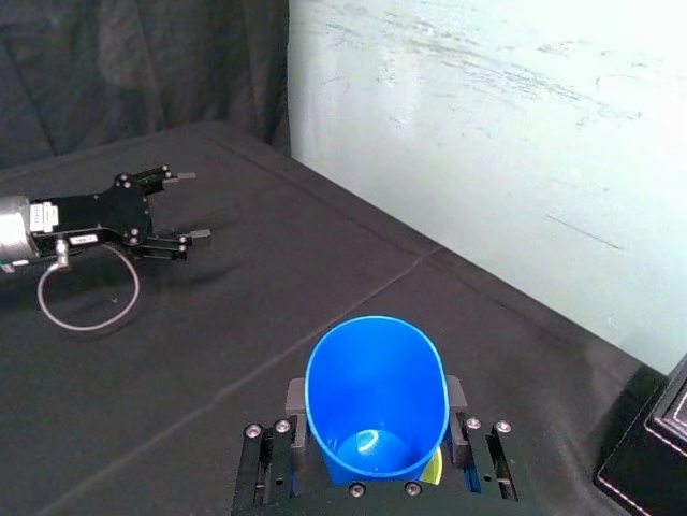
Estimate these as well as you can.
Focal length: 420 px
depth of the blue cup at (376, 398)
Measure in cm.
The camera is 20.3 centimeters from the blue cup at (376, 398).

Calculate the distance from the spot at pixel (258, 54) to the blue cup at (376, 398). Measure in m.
roughly 0.861 meters

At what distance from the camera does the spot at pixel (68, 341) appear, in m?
0.415 meters from the camera.

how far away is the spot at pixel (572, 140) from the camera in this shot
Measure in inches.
That's 24.9 inches.

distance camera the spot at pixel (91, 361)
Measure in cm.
It's 39.7 centimeters away.

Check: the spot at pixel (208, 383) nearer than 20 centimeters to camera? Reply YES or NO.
NO

